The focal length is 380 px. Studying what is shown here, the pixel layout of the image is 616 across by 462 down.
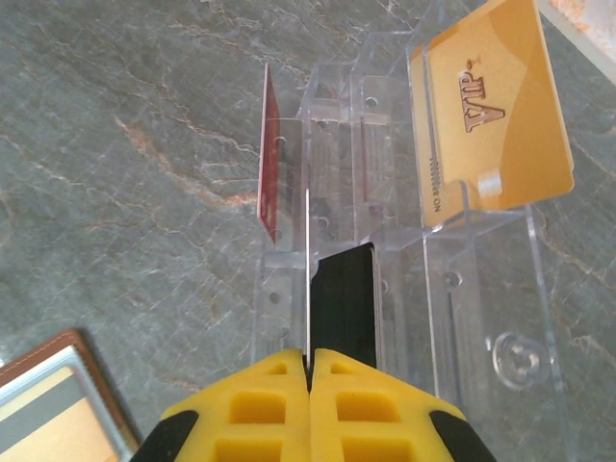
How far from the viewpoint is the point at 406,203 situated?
0.767 feet

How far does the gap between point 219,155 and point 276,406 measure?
0.627ft

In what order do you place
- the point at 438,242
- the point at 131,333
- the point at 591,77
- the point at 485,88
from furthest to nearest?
the point at 591,77 → the point at 438,242 → the point at 131,333 → the point at 485,88

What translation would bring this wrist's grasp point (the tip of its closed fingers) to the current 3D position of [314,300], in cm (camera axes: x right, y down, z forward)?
(0.1, -0.2, 7.7)

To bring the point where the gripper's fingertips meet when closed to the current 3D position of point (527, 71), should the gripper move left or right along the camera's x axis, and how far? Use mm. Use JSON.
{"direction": "right", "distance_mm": 82}

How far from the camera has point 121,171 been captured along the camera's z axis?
0.230 m

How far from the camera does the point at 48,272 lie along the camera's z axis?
20.9cm

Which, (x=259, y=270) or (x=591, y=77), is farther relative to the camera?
(x=591, y=77)

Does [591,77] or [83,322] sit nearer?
[83,322]

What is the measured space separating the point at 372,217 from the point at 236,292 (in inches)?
3.62

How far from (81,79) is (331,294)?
0.223 m

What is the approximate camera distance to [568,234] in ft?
0.771

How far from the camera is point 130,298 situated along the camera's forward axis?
20.7cm

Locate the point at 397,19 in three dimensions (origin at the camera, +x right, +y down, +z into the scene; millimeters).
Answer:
(64, -156, 280)

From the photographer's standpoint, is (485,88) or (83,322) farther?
(83,322)

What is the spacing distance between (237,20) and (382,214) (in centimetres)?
17.6

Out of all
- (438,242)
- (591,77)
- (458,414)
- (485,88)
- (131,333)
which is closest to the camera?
(458,414)

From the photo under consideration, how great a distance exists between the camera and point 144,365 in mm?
198

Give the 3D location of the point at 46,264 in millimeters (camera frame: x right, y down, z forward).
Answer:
(-150, 21, 210)

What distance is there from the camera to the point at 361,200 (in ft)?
0.764

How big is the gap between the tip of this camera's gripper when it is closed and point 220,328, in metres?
0.125

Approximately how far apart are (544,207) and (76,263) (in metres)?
0.286

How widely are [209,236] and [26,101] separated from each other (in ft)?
0.501

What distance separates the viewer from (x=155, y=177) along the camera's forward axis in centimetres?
23.0

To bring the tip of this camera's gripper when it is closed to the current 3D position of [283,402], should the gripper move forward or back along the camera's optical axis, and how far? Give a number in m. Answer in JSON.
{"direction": "back", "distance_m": 0.024}

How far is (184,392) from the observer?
195 millimetres

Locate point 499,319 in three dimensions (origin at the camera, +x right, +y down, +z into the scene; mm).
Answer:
(108, 53, 216)
